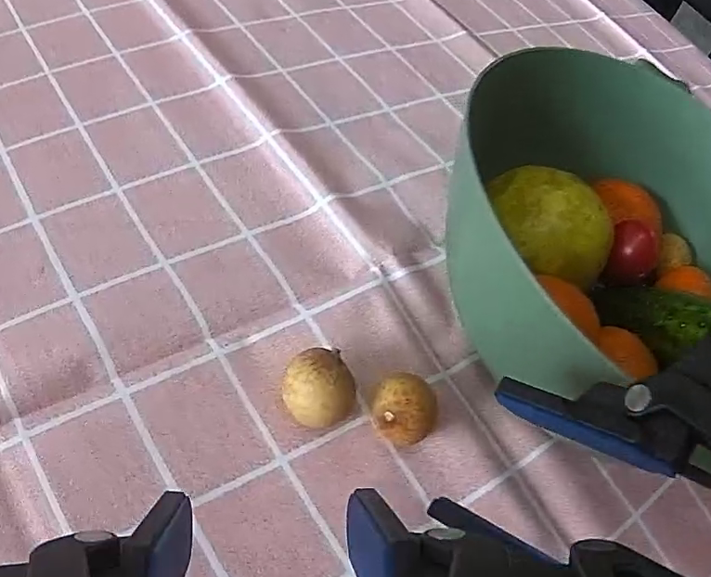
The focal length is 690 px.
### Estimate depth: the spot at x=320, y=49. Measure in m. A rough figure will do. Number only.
0.38

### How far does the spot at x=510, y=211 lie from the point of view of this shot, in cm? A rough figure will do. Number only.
27

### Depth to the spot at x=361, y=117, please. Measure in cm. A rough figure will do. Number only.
36

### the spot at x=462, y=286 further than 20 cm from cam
Yes.

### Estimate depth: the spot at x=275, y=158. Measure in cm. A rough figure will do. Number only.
32

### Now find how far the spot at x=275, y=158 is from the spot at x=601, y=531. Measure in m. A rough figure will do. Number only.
0.22

